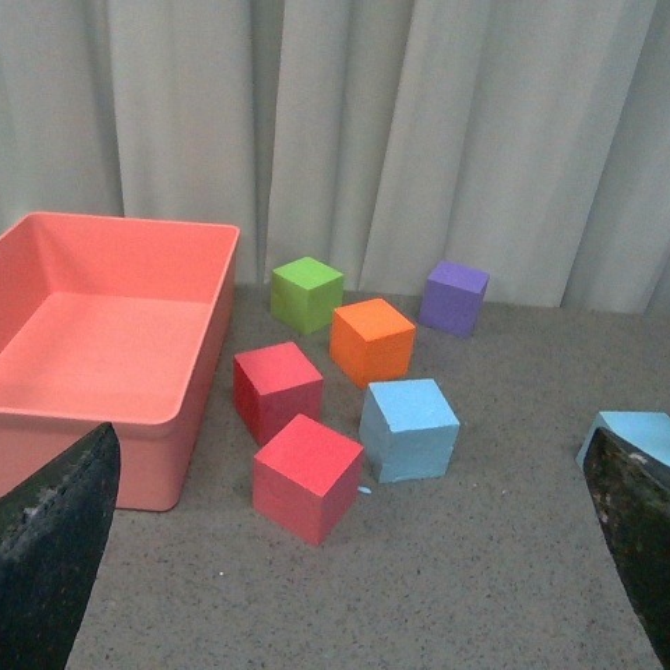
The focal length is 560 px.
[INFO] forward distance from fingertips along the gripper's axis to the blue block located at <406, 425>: 265 millimetres
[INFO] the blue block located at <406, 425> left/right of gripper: right
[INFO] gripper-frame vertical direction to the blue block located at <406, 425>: down
